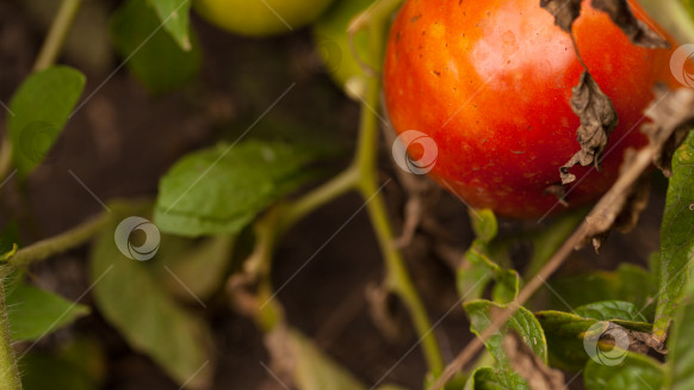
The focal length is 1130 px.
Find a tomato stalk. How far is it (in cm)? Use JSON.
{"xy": [382, 212], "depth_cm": 32.0}
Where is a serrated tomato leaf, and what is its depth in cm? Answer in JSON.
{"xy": [227, 186], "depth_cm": 30.3}
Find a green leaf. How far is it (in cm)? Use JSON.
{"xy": [687, 204], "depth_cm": 23.8}
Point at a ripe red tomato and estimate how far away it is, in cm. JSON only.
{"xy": [513, 79], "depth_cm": 24.5}
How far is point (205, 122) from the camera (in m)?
0.389
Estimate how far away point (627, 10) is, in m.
0.227
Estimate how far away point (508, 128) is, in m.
0.249
